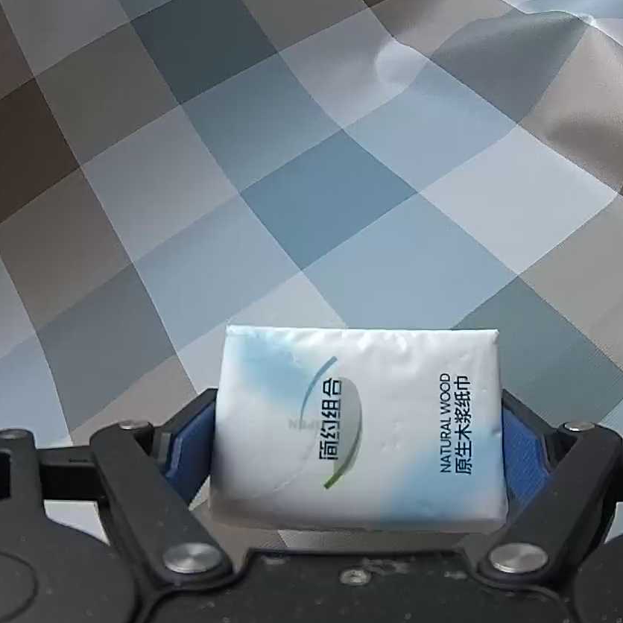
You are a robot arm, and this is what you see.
### Give me a length estimate for the tissue pack.
6.6 cm

### Give the depth of the tissue pack relative to the camera.
12.2 cm

